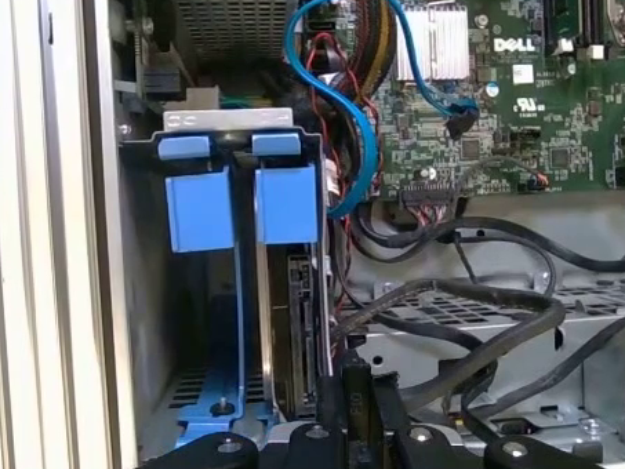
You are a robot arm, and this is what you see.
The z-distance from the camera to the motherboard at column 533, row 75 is three hundred thirty-seven millimetres.
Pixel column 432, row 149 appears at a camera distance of three hundred thirty-two millimetres.
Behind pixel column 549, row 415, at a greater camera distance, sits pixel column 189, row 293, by fifty-nine millimetres.
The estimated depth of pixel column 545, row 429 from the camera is two hundred forty-nine millimetres.
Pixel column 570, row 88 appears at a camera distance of three hundred forty-one millimetres.
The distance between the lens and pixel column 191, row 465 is one hundred millimetres.
